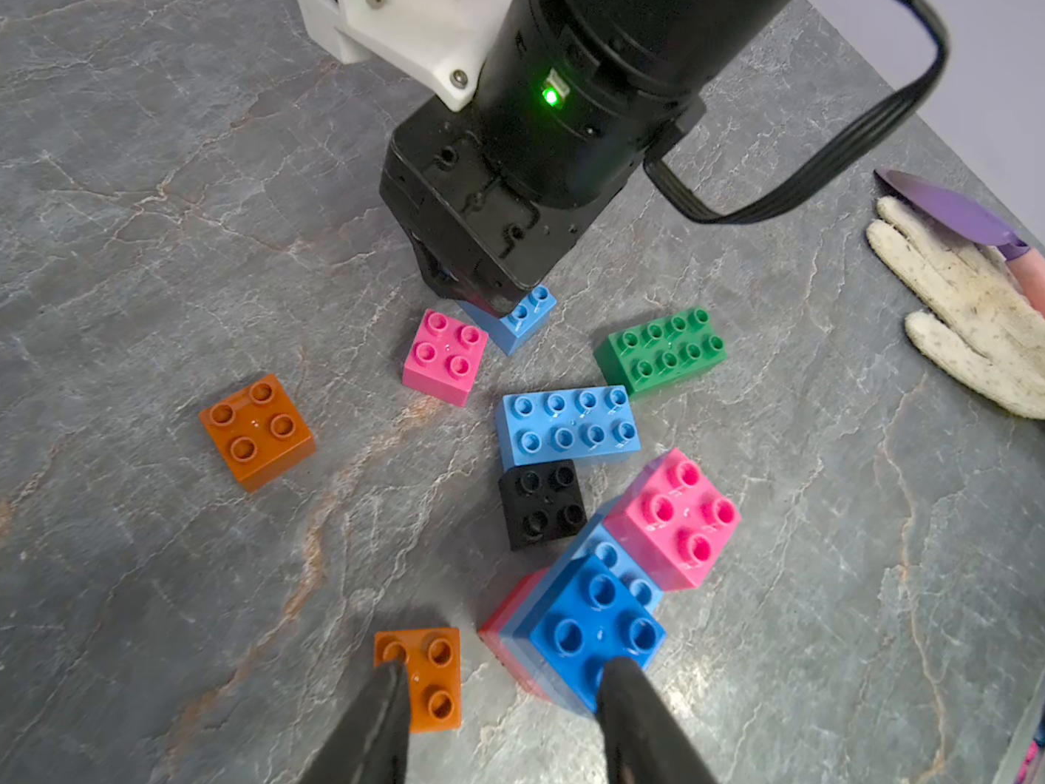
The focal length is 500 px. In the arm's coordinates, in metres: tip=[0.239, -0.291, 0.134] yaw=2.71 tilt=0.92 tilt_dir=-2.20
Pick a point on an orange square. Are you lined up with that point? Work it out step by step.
Orange square: pixel (429, 647)
Going straight down, the gripper lands at: (432, 669)
Error right in the picture ≈ -0.001 m
Error up in the picture ≈ 0.007 m
Picture right, in the arm's axes = (cos(yaw), sin(yaw)) = (cos(2.71), sin(2.71)) = (-0.908, 0.418)
Picture up, in the arm's axes = (-sin(yaw), cos(yaw)) = (-0.418, -0.908)
Move = error right × picture right + error up × picture up = -0.001 × (-0.908, 0.418) + 0.007 × (-0.418, -0.908) = (-0.002, -0.007) m
New position = tip + move = (0.239, -0.291) + (-0.002, -0.007) = (0.237, -0.298) m
Length of the move = √((-0.002)² + (-0.007)²) = 0.007 m
Lined up (within 0.02 m)? 0.007 < 0.02, so yes
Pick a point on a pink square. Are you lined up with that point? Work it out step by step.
Pink square: pixel (439, 370)
Going straight down, the gripper lands at: (432, 669)
Error right in the picture ≈ -0.002 m
Error up in the picture ≈ 0.115 m
Picture right, in the arm's axes = (cos(yaw), sin(yaw)) = (cos(2.71), sin(2.71)) = (-0.908, 0.418)
Picture up, in the arm's axes = (-sin(yaw), cos(yaw)) = (-0.418, -0.908)
Move = error right × picture right + error up × picture up = -0.002 × (-0.908, 0.418) + 0.115 × (-0.418, -0.908) = (-0.046, -0.105) m
New position = tip + move = (0.239, -0.291) + (-0.046, -0.105) = (0.193, -0.396) m
Length of the move = √((-0.046)² + (-0.105)²) = 0.115 m
Lined up (within 0.02 m)? 0.115 ≥ 0.02, so no
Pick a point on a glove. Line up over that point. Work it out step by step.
Glove: pixel (995, 345)
Going straight down, the gripper lands at: (432, 669)
Error right in the picture ≈ 0.389 m
Error up in the picture ≈ 0.186 m
Picture right, in the arm's axes = (cos(yaw), sin(yaw)) = (cos(2.71), sin(2.71)) = (-0.908, 0.418)
Picture up, in the arm's axes = (-sin(yaw), cos(yaw)) = (-0.418, -0.908)
Move = error right × picture right + error up × picture up = 0.389 × (-0.908, 0.418) + 0.186 × (-0.418, -0.908) = (-0.431, -0.006) m
New position = tip + move = (0.239, -0.291) + (-0.431, -0.006) = (-0.192, -0.297) m
Length of the move = √((-0.431)² + (-0.006)²) = 0.431 m
Lined up before moving (within 0.02 m)? 0.431 ≥ 0.02, so no
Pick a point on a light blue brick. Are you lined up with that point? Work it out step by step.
Light blue brick: pixel (576, 422)
Going straight down, the gripper lands at: (432, 669)
Error right in the picture ≈ 0.064 m
Error up in the picture ≈ 0.098 m
Picture right, in the arm's axes = (cos(yaw), sin(yaw)) = (cos(2.71), sin(2.71)) = (-0.908, 0.418)
Picture up, in the arm's axes = (-sin(yaw), cos(yaw)) = (-0.418, -0.908)
Move = error right × picture right + error up × picture up = 0.064 × (-0.908, 0.418) + 0.098 × (-0.418, -0.908) = (-0.099, -0.062) m
New position = tip + move = (0.239, -0.291) + (-0.099, -0.062) = (0.140, -0.353) m
Length of the move = √((-0.099)² + (-0.062)²) = 0.117 m
Lined up (within 0.02 m)? 0.117 ≥ 0.02, so no
